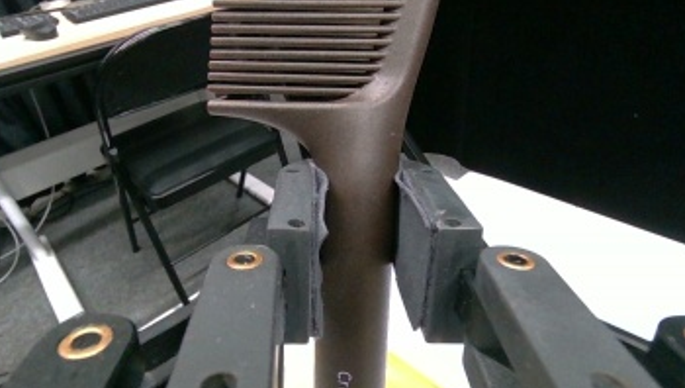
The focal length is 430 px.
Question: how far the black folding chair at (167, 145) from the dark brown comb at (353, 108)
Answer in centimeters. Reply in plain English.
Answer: I get 113.5 cm.

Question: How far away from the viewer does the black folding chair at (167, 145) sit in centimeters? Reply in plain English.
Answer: The camera is 112.1 cm from the black folding chair at (167, 145).

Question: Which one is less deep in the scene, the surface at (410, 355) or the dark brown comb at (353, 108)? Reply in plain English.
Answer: The dark brown comb at (353, 108) is in front.

